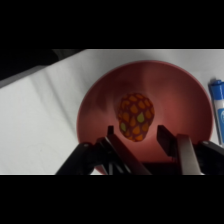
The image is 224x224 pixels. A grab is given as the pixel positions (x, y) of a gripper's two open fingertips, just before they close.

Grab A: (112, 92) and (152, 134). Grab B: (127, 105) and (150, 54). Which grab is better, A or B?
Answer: A

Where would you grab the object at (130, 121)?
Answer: [[110, 123], [160, 102]]

